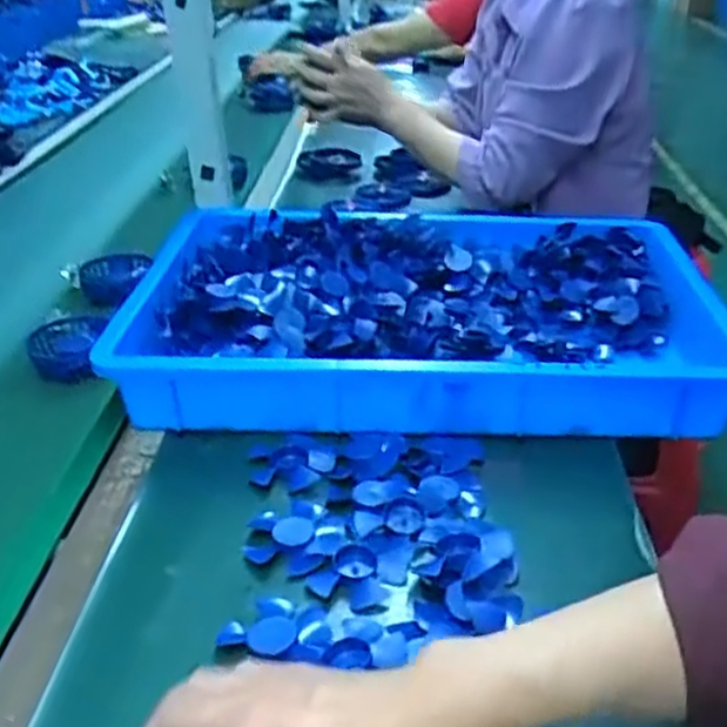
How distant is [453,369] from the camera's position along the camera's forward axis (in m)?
0.66

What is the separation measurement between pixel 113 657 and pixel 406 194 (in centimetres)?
94.7

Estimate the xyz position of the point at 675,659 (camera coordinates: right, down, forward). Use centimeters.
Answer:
(15.3, 14.4, 37.0)

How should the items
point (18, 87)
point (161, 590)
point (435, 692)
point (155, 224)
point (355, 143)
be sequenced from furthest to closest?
1. point (18, 87)
2. point (355, 143)
3. point (155, 224)
4. point (161, 590)
5. point (435, 692)

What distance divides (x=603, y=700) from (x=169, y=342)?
539 millimetres

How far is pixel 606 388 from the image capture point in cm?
65.4

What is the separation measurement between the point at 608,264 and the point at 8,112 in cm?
136.1

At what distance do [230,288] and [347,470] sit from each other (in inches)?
9.64

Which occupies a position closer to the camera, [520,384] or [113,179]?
[520,384]

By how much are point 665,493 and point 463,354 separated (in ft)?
2.96

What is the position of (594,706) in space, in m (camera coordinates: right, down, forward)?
(0.111, 0.165, 0.366)

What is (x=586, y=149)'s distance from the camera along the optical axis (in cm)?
118.5

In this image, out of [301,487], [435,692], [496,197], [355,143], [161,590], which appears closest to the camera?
[435,692]

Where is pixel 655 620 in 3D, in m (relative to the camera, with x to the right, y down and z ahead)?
(0.144, 0.127, 0.377)

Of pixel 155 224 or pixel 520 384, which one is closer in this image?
pixel 520 384

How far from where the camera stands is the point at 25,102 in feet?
5.78

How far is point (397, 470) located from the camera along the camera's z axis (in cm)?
65.5

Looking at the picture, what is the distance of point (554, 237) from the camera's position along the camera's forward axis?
919mm

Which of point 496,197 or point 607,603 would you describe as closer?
point 607,603

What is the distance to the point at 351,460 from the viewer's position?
25.98 inches

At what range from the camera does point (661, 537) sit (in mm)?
1520

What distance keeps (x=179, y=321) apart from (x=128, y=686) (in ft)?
1.33

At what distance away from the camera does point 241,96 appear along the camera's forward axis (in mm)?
1890
